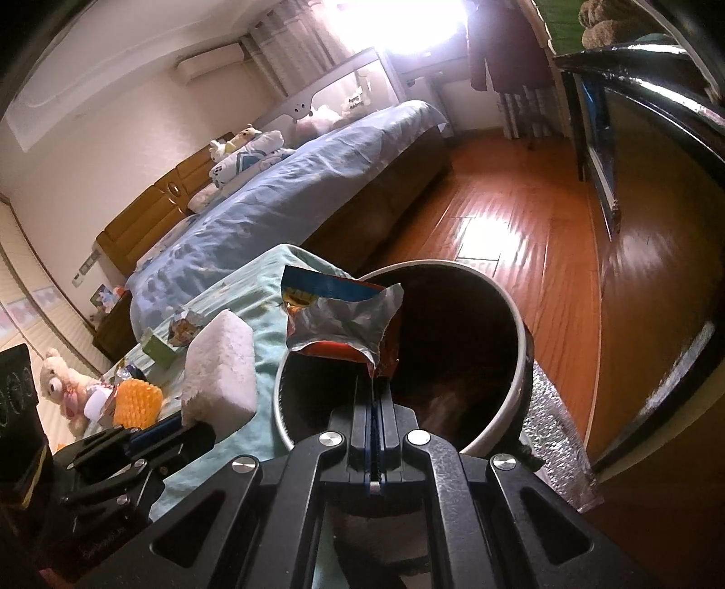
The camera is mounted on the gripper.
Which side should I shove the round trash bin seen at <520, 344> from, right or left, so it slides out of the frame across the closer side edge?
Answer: left
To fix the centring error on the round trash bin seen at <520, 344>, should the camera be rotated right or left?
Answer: right
